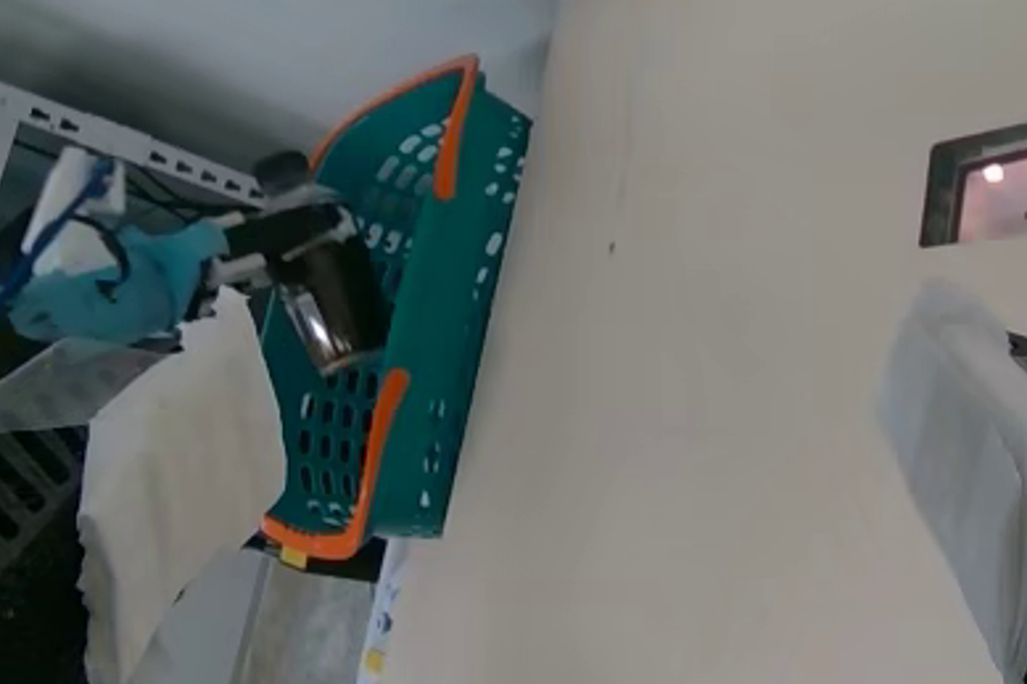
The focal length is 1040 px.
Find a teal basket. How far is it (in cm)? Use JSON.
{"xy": [436, 249], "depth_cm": 72.5}
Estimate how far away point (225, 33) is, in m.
1.11
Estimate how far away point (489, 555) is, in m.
0.67
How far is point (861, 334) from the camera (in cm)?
47.8
